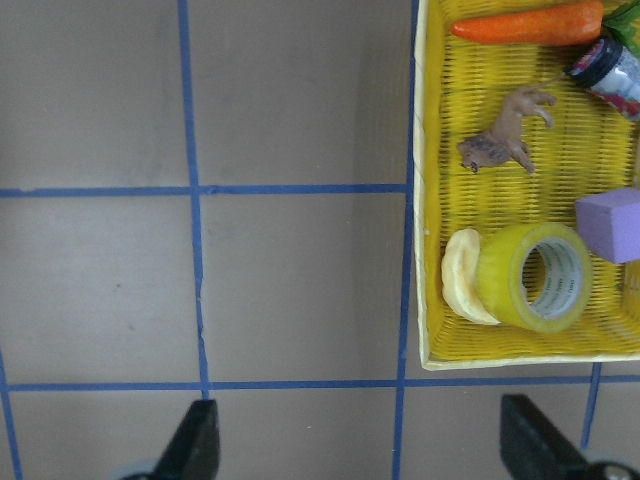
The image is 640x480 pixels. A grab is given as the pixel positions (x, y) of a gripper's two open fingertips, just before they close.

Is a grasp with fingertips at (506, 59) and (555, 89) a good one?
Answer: No

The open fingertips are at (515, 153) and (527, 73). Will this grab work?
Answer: No

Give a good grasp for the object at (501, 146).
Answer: [[482, 112], [548, 139]]

